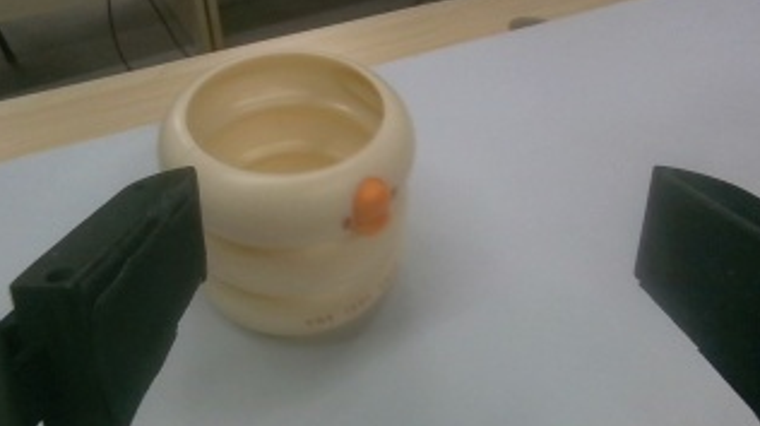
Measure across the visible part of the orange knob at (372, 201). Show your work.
Physical size ≈ 2.2 cm
Opposite edges: (364, 234), (378, 178)
Size in pixels = √((378 - 364)² + (234 - 178)²) = 58 px
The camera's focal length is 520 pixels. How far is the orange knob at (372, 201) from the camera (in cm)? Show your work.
Distance = focal length · physical size / size in pixels = 520 · 2.2 / 58 = 19.7 cm
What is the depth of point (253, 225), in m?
0.19
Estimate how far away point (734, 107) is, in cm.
39.1
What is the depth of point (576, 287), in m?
0.27
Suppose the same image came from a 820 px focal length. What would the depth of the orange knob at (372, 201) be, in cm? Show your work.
Distance = focal length · physical size / size in pixels = 820 · 2.2 / 58 = 31.1 cm
